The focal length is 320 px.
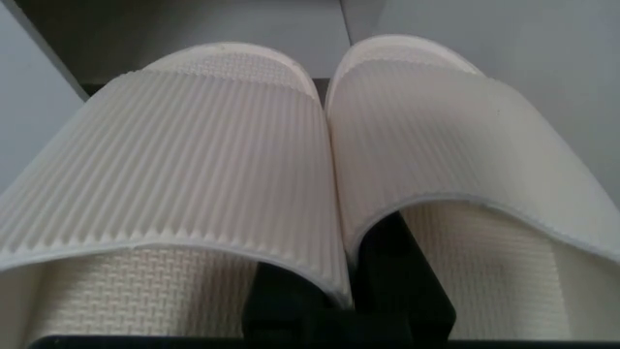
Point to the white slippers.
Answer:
(194, 165)

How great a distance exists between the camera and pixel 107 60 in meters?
0.327
